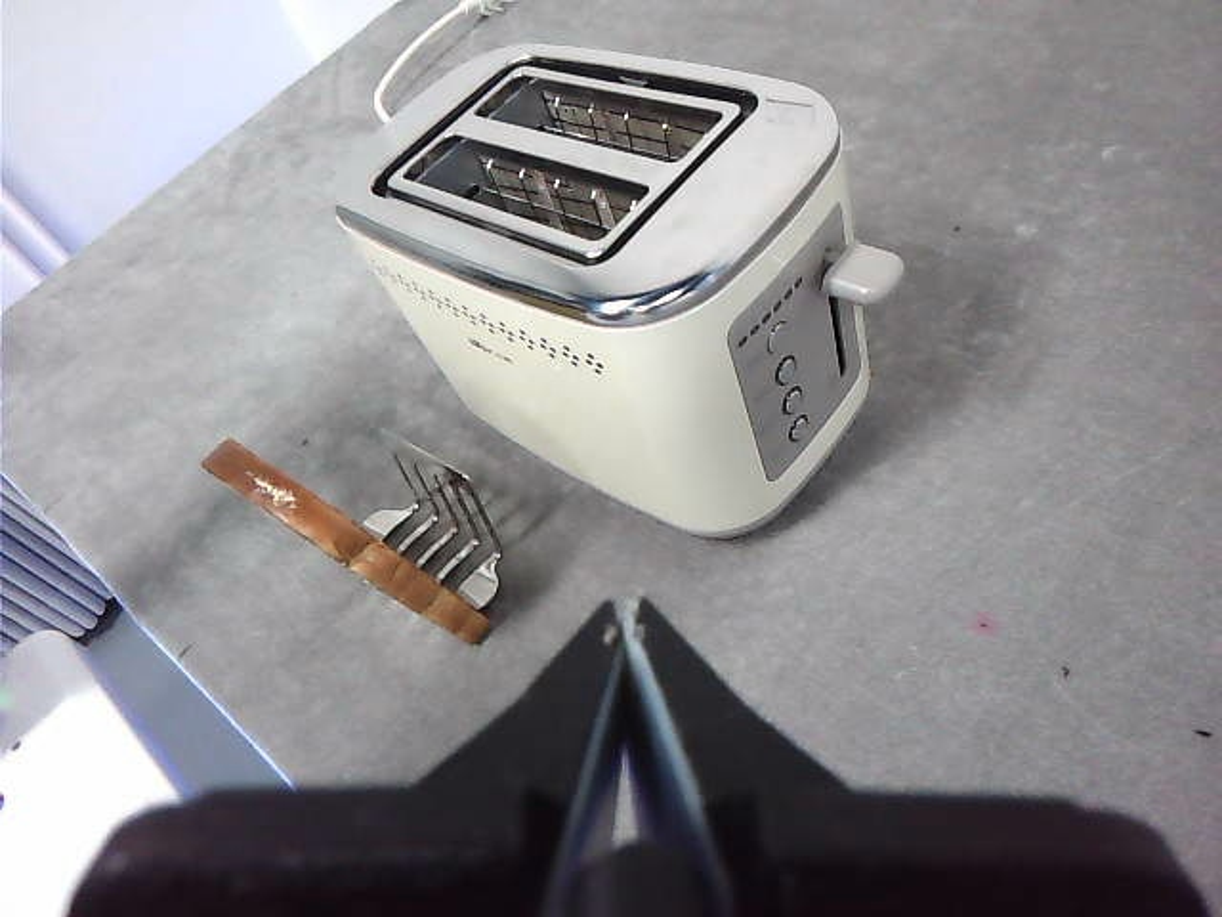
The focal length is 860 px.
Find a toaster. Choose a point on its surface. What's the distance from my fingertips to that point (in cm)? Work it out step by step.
Where the fingertips would meet: at (633, 662), depth ≈ 12.3 cm
Toaster: at (632, 289), depth ≈ 32.2 cm
Ahead = object depth − fingertip depth = 32.2 − 12.3 = 19.9 cm
Right of the fingertips ≈ 0.2 cm
Down from the fingertips ≈ -9.2 cm
Distance = √(ahead² + right² + down²) = √(19.9² + 0.2² + (-9.2)²) = 21.9 cm
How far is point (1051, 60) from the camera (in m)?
0.602
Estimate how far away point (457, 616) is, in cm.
44.0
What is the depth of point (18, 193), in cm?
120.1
